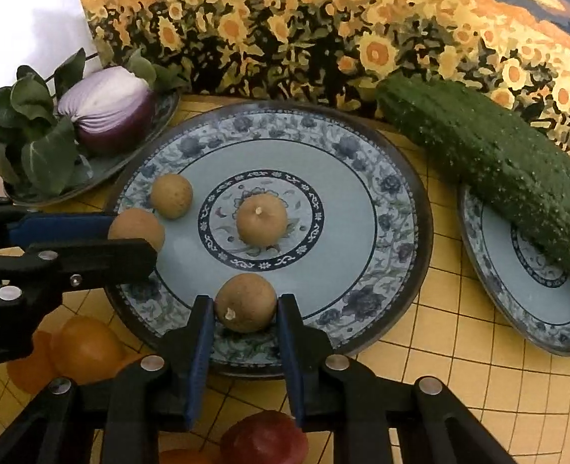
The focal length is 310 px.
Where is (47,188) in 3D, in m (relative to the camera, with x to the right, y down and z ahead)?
(-0.152, -0.028, 0.155)

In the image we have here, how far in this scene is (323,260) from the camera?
5.82 inches

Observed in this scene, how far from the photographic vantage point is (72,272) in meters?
0.085

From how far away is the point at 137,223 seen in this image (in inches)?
4.95

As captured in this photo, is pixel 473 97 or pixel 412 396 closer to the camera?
pixel 412 396

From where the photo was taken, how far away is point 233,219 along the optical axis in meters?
0.164

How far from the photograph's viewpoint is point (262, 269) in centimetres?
14.7

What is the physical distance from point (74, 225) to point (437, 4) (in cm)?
24.3

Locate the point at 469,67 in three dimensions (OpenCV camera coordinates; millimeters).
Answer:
(132, -110, 164)

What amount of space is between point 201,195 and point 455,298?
0.150 meters

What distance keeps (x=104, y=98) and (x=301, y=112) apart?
0.137 metres

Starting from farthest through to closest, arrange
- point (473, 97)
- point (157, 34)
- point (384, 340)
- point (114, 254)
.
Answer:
point (157, 34) > point (473, 97) > point (384, 340) > point (114, 254)

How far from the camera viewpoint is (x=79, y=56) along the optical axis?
18.2cm

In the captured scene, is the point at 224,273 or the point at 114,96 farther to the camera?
the point at 114,96

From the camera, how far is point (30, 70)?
163mm

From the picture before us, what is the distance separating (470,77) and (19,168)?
1.055 feet

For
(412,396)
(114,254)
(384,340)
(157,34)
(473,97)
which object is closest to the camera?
(412,396)

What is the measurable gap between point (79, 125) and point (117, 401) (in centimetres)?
18.1

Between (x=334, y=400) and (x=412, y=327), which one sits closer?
(x=334, y=400)

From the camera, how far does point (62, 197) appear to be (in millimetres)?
156

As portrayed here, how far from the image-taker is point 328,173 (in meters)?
0.180

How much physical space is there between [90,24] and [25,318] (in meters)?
0.304

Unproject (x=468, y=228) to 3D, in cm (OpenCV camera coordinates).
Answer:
(10.1, -0.1, 14.8)
